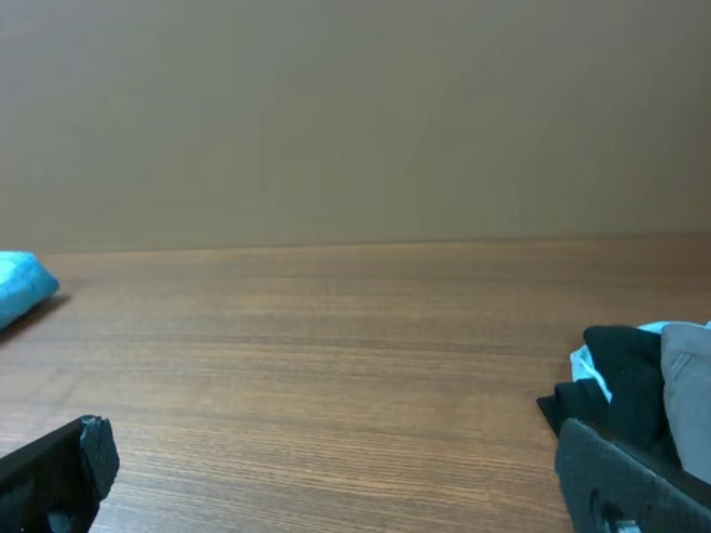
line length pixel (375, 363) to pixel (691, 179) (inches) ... 16.1
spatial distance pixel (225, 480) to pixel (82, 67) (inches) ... 22.1
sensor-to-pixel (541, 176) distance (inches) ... 22.1
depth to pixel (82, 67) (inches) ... 23.8
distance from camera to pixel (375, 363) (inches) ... 16.3
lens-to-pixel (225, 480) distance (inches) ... 12.6
